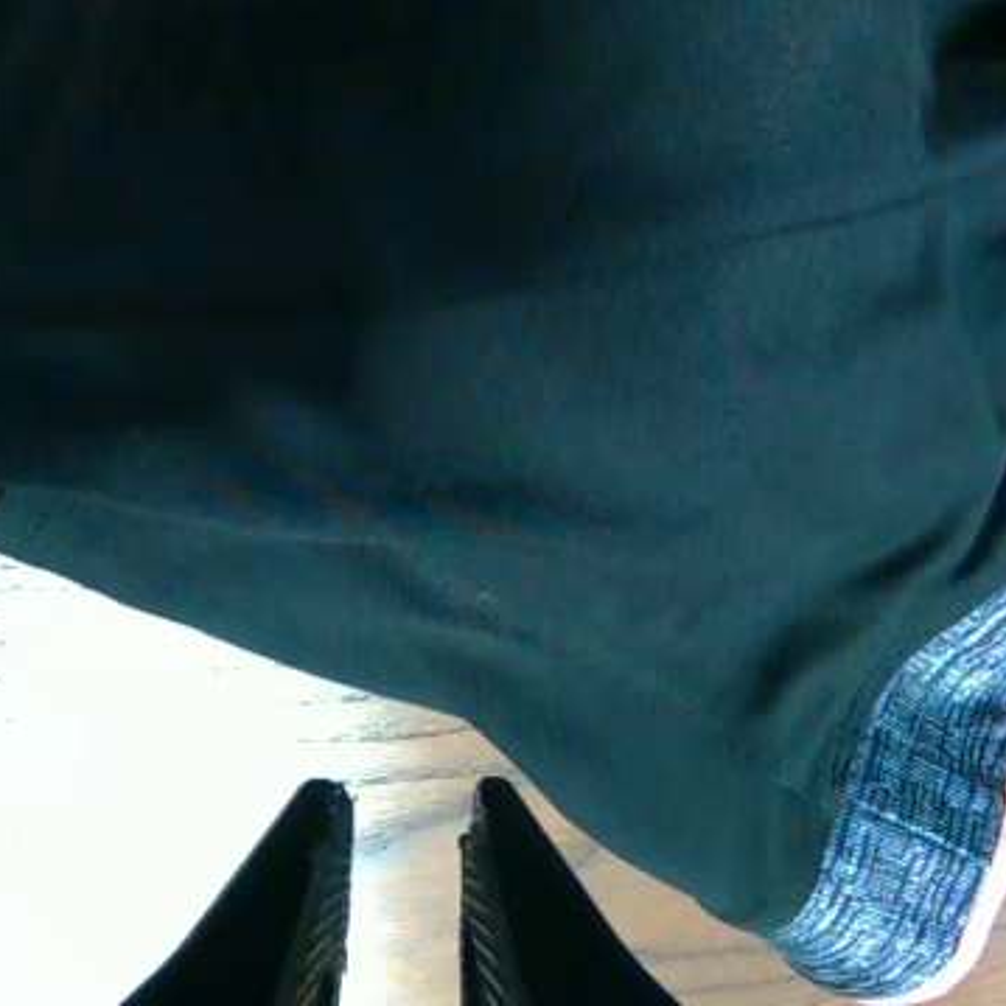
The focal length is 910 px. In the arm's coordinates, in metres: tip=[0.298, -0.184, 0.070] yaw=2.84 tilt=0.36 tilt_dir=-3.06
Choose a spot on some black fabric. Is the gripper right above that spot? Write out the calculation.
Black fabric: at (514, 343)
Spot straight below the gripper: (251, 570)
Offset right in the picture: about 0.044 m
Offset up in the picture: about 0.040 m
Picture right, in the arm's axes = (cos(yaw), sin(yaw)) = (cos(2.84), sin(2.84)) = (-0.955, 0.297)
Picture up, in the arm's axes = (-sin(yaw), cos(yaw)) = (-0.297, -0.955)
Move = offset right * picture right + offset up * picture up = 0.044 * (-0.955, 0.297) + 0.040 * (-0.297, -0.955) = (-0.054, -0.025) m
Goal = tip + move = (0.298, -0.184) + (-0.054, -0.025) = (0.244, -0.209) m
Length of the move = sqrt((-0.054)^2 + (-0.025)^2) = 0.060 m
Lined up (within 0.02 m)? 0.060 >= 0.02, so no
